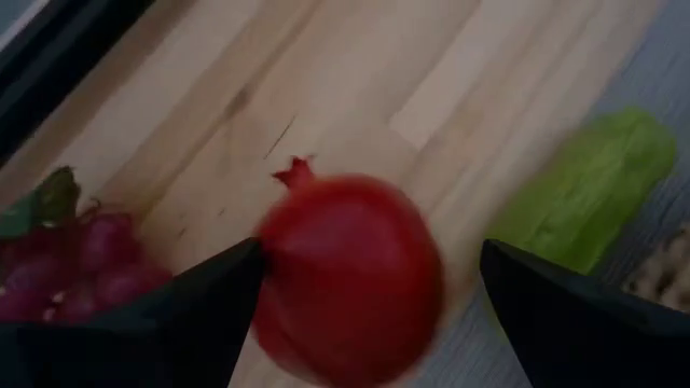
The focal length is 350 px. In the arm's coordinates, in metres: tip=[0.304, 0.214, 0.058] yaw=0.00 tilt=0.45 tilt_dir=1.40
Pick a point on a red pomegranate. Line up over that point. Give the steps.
Red pomegranate: at (350, 274)
Going straight down, the gripper lands at: (379, 258)
Offset right in the image ≈ -0.009 m
Offset up in the image ≈ -0.004 m
Image right, in the arm's axes = (cos(yaw), sin(yaw)) = (cos(0.00), sin(0.00)) = (1.000, 0.000)
Image up, in the arm's axes = (-sin(yaw), cos(yaw)) = (0.000, 1.000)
Move = offset right · image right + offset up · image up = -0.009 · (1.000, 0.000) + (-0.004) · (0.000, 1.000) = (-0.009, -0.004) m
Goal = tip + move = (0.304, 0.214) + (-0.009, -0.004) = (0.295, 0.210) m
Distance to move = √((-0.009)² + (-0.004)²) = 0.010 m
Lined up already (within 0.02 m)? 0.010 < 0.02, so yes
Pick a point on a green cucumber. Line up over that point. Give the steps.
Green cucumber: at (589, 194)
Going straight down, the gripper lands at: (379, 258)
Offset right in the image ≈ 0.100 m
Offset up in the image ≈ 0.024 m
Image right, in the arm's axes = (cos(yaw), sin(yaw)) = (cos(0.00), sin(0.00)) = (1.000, 0.000)
Image up, in the arm's axes = (-sin(yaw), cos(yaw)) = (0.000, 1.000)
Move = offset right · image right + offset up · image up = 0.100 · (1.000, 0.000) + 0.024 · (0.000, 1.000) = (0.100, 0.024) m
Goal = tip + move = (0.304, 0.214) + (0.100, 0.024) = (0.404, 0.238) m
Distance to move = √(0.100² + 0.024²) = 0.103 m
Lined up already (within 0.02 m)? 0.103 ≥ 0.02, so no
